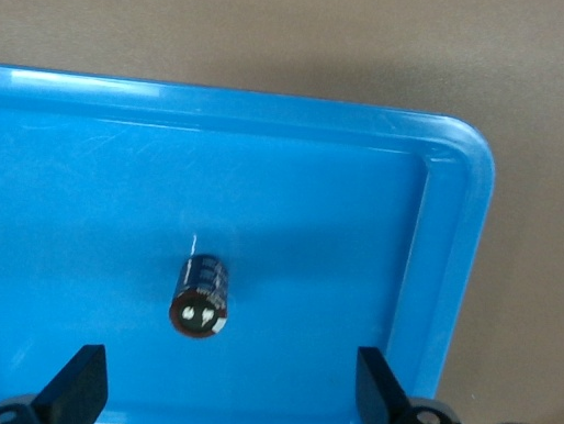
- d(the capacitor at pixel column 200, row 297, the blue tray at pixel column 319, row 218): 3.5 inches.
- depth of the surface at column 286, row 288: 10.8 inches.
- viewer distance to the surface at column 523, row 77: 9.9 inches.
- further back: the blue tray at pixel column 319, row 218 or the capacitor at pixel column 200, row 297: The blue tray.
